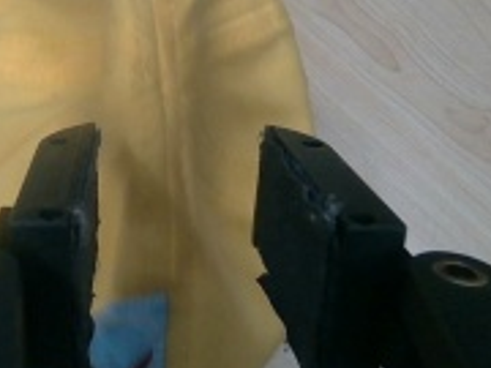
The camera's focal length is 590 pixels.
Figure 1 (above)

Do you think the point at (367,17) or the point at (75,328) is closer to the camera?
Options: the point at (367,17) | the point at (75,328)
the point at (75,328)
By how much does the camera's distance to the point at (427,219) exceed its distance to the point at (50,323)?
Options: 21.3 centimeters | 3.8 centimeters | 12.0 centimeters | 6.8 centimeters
21.3 centimeters
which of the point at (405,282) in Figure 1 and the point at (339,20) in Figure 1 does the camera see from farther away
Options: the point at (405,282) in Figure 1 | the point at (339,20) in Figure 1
the point at (339,20) in Figure 1
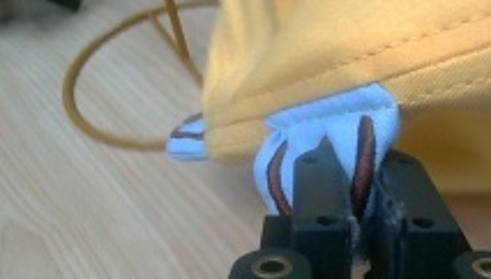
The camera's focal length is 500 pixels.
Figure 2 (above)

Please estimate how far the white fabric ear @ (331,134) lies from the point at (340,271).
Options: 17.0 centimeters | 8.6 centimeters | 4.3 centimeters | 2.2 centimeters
4.3 centimeters
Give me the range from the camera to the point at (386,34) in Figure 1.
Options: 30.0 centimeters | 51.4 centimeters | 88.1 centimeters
30.0 centimeters
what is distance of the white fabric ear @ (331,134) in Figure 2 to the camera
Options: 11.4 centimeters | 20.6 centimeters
11.4 centimeters
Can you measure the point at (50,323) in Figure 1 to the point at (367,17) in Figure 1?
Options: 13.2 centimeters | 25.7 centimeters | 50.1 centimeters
25.7 centimeters
